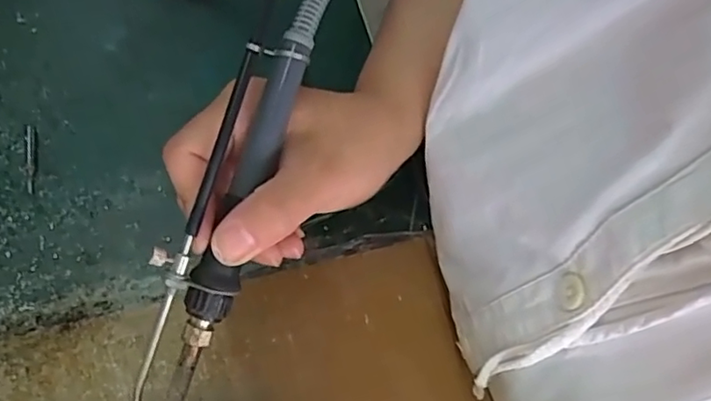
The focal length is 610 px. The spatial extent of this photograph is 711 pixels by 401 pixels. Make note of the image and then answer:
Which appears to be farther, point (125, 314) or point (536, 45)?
point (125, 314)

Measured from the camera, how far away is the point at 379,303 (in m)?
0.327

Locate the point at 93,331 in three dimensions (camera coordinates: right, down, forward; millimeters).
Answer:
(-137, 68, 294)

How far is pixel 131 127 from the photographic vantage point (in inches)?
13.53

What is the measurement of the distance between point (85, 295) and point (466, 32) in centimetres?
22.3

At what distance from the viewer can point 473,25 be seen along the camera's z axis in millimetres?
248

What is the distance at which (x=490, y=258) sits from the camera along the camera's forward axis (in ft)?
0.875

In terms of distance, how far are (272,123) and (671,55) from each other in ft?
0.446

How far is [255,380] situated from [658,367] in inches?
6.91

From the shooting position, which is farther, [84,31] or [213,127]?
[84,31]

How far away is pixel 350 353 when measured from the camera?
31.5cm

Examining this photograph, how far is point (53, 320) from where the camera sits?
295 mm

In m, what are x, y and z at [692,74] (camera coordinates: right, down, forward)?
(0.096, -0.035, 0.205)

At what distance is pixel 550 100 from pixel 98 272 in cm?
23.1

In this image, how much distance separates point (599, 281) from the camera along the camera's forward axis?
219 mm

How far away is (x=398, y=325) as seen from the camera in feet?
1.063

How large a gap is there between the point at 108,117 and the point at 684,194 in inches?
11.18

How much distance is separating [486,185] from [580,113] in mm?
45

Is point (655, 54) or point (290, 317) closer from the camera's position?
point (655, 54)

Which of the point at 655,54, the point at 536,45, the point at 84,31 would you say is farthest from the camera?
the point at 84,31

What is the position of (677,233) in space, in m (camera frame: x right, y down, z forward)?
(0.092, 0.011, 0.200)

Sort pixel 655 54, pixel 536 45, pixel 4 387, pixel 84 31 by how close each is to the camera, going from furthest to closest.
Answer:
pixel 84 31, pixel 4 387, pixel 536 45, pixel 655 54

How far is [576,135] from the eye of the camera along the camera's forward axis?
9.21 inches
